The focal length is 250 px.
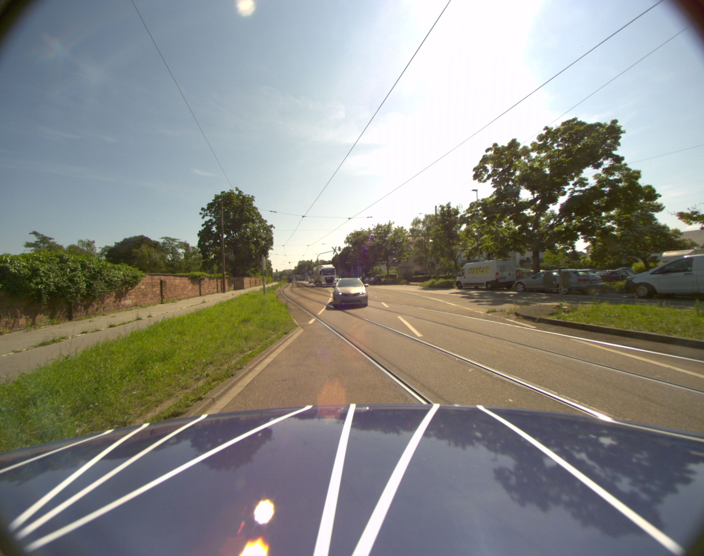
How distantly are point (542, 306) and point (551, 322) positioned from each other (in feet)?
14.4

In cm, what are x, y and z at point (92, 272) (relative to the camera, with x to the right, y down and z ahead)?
(-1107, -36, 1050)

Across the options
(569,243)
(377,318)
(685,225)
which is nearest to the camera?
(377,318)

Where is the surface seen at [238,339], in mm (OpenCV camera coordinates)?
(-2833, 1449, 6082)

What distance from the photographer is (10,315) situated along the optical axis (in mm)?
7905

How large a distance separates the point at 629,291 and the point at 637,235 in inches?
1136

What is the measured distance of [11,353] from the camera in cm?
567

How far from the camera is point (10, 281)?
24.5 ft

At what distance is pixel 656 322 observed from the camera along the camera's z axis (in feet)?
19.2

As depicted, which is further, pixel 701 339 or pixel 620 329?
pixel 620 329

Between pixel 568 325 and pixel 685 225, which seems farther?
pixel 685 225

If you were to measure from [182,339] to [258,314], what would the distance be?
156 inches

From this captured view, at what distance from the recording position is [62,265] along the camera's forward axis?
9115mm

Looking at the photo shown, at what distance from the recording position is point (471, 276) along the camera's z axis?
22.6 metres

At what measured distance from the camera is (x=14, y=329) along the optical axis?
25.4 feet

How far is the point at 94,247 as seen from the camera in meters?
69.5

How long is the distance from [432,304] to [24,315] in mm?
15868

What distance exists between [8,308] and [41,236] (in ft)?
351

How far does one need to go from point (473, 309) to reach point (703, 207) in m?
12.4

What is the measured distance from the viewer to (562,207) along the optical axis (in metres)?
15.6

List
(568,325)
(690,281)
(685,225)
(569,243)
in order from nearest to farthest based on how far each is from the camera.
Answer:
(568,325), (690,281), (685,225), (569,243)

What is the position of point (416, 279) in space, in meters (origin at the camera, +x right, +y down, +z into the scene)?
(12.01, -0.23, 46.99)

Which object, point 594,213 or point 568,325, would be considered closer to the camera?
point 568,325
